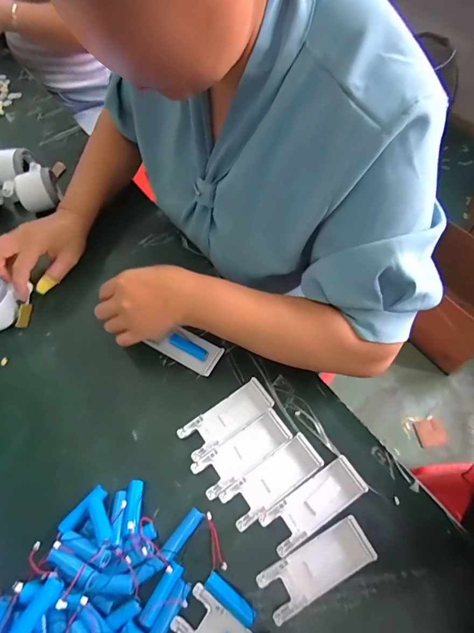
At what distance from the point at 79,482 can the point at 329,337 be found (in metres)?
0.301

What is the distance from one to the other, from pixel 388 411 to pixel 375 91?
1105mm

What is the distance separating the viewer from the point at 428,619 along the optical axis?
322mm

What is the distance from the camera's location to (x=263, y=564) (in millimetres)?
340

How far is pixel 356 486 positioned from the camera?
0.367 meters

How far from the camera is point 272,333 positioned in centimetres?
37.9

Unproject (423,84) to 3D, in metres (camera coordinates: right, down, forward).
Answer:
(0.143, -0.178, 0.284)

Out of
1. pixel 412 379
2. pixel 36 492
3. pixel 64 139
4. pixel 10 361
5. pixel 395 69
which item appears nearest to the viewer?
pixel 395 69

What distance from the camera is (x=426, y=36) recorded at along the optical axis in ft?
4.483

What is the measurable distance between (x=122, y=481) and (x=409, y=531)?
0.941 ft

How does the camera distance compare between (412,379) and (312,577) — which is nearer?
(312,577)

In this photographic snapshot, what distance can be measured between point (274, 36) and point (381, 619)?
0.504m

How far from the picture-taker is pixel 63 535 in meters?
0.345

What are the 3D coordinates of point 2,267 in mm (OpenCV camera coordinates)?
(-305, -63, 481)

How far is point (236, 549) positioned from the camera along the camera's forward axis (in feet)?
1.135

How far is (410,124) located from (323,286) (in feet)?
0.481

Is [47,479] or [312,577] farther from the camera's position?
[47,479]

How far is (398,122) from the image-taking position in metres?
0.276

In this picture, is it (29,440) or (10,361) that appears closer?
(29,440)

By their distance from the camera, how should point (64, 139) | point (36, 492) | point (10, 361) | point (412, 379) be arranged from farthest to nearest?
1. point (412, 379)
2. point (64, 139)
3. point (10, 361)
4. point (36, 492)

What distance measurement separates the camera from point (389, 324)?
1.153 feet

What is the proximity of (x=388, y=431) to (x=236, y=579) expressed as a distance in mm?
957

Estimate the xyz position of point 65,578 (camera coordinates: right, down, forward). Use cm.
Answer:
(-14.7, 22.6, 31.9)
